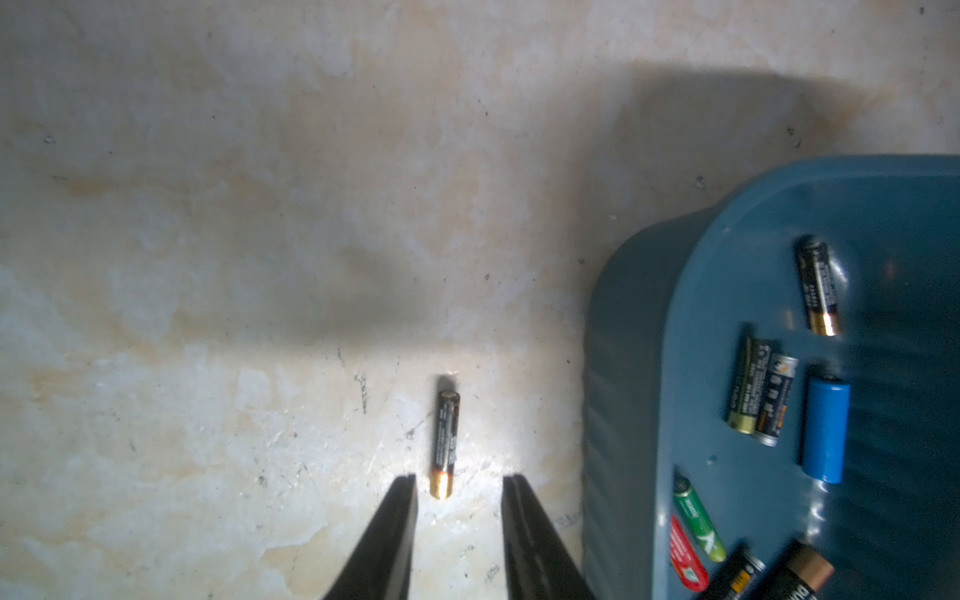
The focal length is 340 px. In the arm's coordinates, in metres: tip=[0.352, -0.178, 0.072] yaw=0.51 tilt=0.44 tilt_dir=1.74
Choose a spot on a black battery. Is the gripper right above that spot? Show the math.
Black battery: pixel (446, 442)
Spot straight below the gripper: (451, 420)
Error right in the picture ≈ -0.002 m
Error up in the picture ≈ -0.008 m
Picture right, in the arm's axes = (cos(yaw), sin(yaw)) = (cos(0.51), sin(0.51)) = (0.873, 0.488)
Picture up, in the arm's axes = (-sin(yaw), cos(yaw)) = (-0.488, 0.873)
Move = error right * picture right + error up * picture up = -0.002 * (0.873, 0.488) + (-0.008) * (-0.488, 0.873) = (0.002, -0.008) m
New position = tip + move = (0.352, -0.178) + (0.002, -0.008) = (0.354, -0.186) m
Distance to move = sqrt(0.002^2 + (-0.008)^2) = 0.008 m
Lined up (within 0.02 m)? 0.008 < 0.02, so yes
